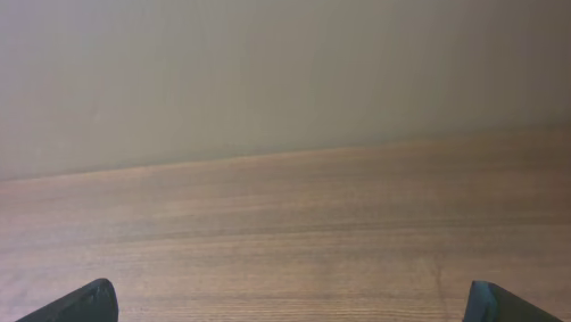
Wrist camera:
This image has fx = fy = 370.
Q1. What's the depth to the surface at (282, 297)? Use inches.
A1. 13 inches

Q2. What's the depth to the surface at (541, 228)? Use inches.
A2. 14 inches

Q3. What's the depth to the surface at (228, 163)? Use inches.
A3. 25 inches

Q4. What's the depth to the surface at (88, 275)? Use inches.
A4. 17 inches

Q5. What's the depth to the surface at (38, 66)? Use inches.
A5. 25 inches

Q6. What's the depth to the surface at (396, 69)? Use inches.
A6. 22 inches

